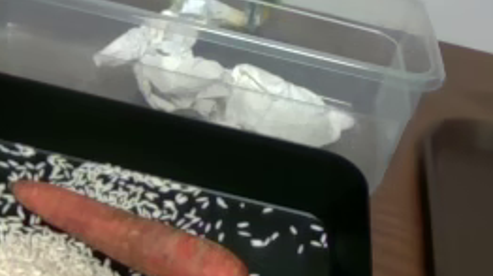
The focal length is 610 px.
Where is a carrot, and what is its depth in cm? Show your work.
Pixel: (157, 248)
Endpoints: (118, 261), (137, 216)
Apparent size = sqrt((137 - 118)**2 + (261 - 216)**2) = 49 px
Real size ~ 2.2 cm
Distance from the camera = focal length * real size / apparent size = 610 * 2.2 / 49 = 27.4 cm
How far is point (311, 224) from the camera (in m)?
0.355
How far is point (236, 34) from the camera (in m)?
0.321
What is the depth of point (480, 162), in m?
0.449
